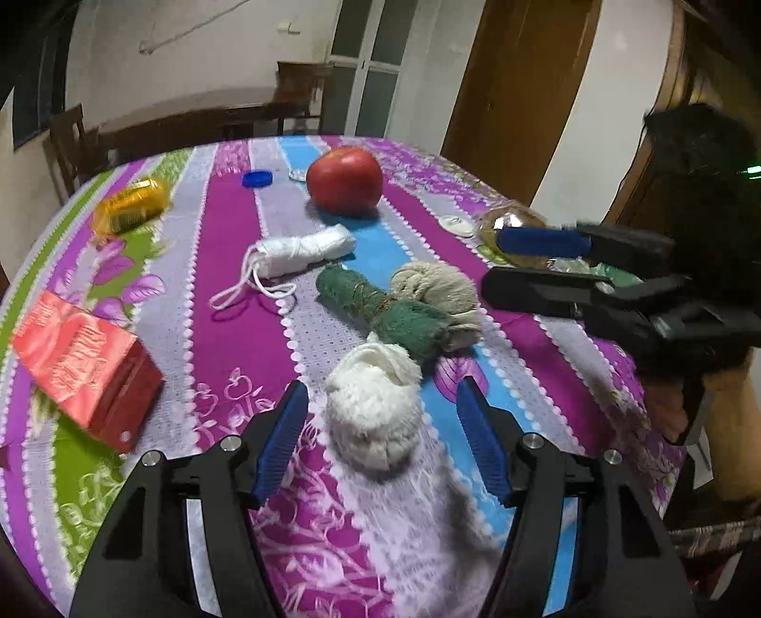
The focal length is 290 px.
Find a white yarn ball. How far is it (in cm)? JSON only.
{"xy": [374, 409], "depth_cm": 11.7}
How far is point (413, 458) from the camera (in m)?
0.135
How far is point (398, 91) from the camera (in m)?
2.012
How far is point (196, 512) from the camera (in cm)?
9.0
